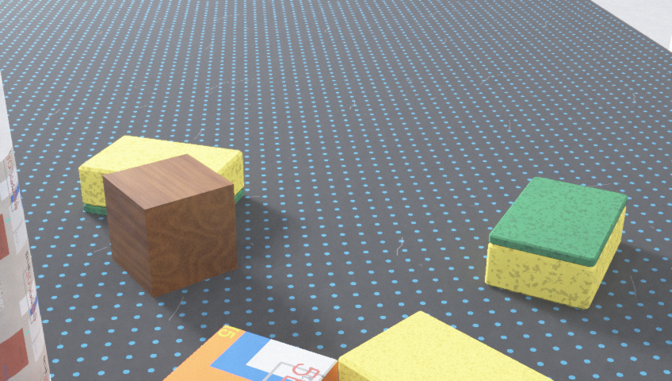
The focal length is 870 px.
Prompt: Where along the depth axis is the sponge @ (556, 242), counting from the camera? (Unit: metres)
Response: 0.511m

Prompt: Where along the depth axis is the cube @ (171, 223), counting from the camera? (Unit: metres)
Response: 0.509m

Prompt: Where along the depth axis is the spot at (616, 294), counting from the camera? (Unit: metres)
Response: 0.526m

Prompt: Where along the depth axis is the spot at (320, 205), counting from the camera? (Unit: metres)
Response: 0.634m

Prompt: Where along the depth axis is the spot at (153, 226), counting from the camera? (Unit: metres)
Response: 0.502m

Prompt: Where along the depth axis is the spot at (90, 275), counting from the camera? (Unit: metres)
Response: 0.543m

